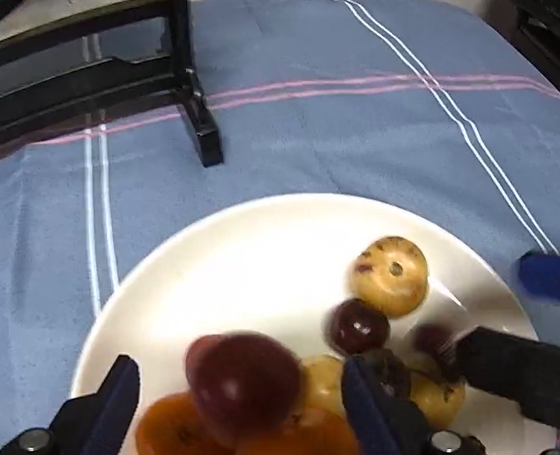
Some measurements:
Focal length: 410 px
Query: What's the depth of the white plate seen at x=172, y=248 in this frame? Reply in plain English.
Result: In camera coordinates, the white plate seen at x=172, y=248 has a depth of 21 cm.
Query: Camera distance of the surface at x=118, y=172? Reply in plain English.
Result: The z-distance from the camera to the surface at x=118, y=172 is 29 cm.
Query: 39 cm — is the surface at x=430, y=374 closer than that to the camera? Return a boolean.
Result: True
